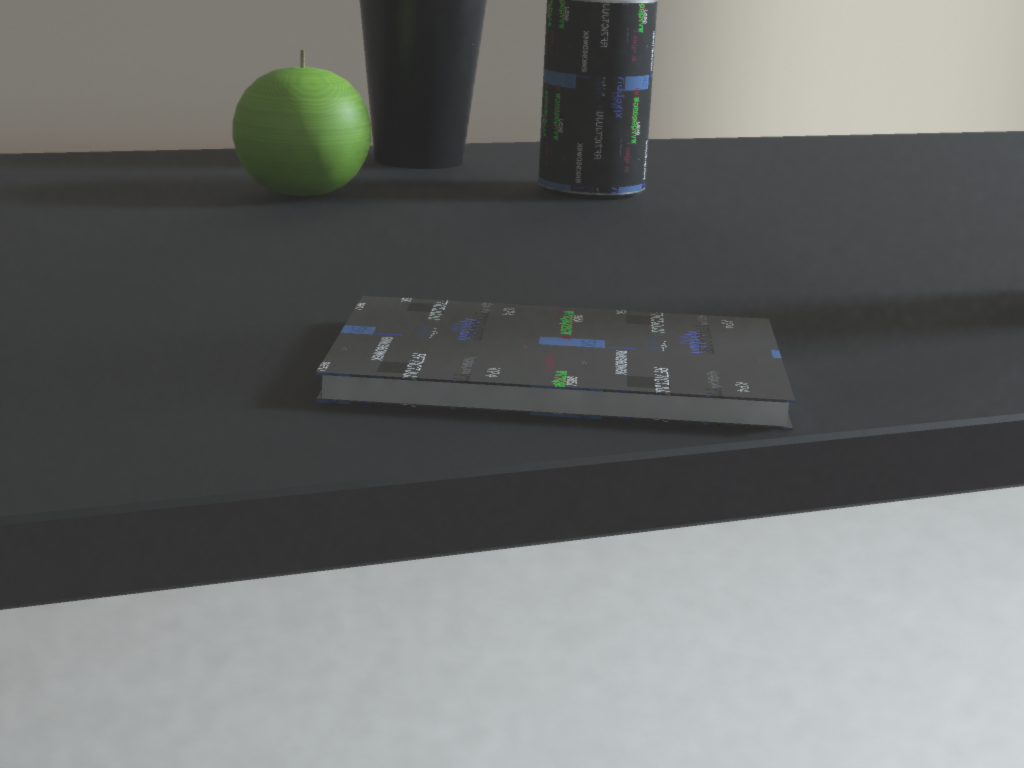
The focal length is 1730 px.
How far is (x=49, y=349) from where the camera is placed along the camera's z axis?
684 millimetres

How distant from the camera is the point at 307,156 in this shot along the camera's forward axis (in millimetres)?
975

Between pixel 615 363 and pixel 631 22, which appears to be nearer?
pixel 615 363

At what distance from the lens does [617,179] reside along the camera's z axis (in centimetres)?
103.8

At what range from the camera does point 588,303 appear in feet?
2.61

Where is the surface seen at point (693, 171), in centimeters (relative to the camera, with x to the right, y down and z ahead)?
(12.2, -14.2, 115.8)

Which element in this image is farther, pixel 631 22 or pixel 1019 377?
pixel 631 22

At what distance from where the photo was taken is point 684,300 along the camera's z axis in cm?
80.8

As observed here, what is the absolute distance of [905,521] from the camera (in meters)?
3.07

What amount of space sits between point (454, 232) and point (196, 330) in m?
0.24

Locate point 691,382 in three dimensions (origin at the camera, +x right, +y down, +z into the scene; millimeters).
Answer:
(66, -1, 638)

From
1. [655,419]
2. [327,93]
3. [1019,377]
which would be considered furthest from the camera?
[327,93]

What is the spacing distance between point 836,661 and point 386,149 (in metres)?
1.59

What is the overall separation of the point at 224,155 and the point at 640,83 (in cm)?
28.9

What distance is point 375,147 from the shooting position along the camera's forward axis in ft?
3.72

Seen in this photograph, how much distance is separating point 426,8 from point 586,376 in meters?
0.51

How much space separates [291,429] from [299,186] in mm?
411

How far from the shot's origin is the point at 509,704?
7.666ft

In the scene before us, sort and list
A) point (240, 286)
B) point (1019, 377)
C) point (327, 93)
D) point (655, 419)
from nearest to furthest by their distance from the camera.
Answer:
point (655, 419)
point (1019, 377)
point (240, 286)
point (327, 93)

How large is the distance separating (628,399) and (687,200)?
0.45m

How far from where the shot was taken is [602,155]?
1.03 m

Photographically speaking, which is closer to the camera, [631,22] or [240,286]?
[240,286]

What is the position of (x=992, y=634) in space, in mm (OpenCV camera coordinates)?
(729, 380, 2624)
